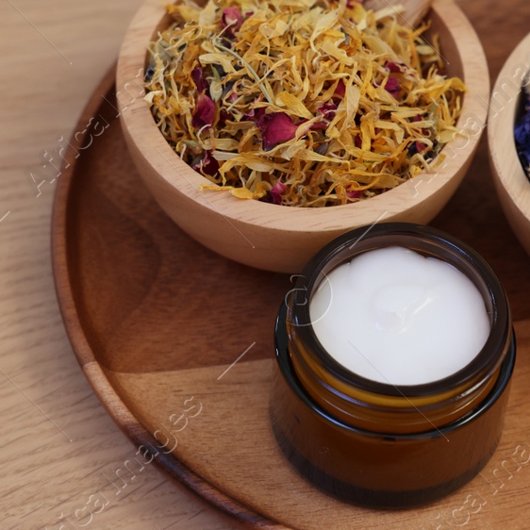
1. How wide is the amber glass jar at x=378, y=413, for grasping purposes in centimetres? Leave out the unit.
6.3
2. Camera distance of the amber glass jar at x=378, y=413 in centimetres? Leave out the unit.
52.1
